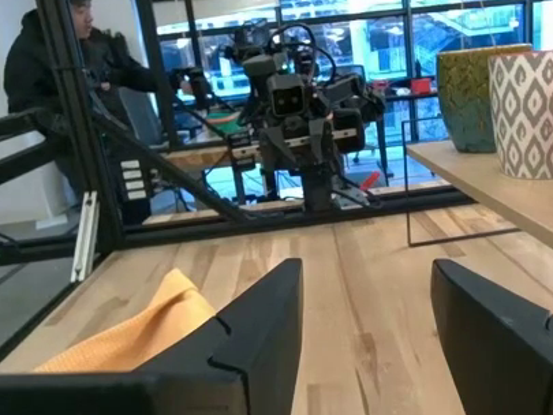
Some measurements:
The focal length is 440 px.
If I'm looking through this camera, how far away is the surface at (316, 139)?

590 millimetres

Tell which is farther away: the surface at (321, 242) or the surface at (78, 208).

the surface at (78, 208)

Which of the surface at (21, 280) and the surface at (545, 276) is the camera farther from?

the surface at (21, 280)

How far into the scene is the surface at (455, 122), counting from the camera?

469 millimetres

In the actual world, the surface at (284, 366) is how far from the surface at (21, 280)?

825 millimetres

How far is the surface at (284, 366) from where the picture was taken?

79 millimetres

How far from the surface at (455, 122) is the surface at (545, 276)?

203 millimetres

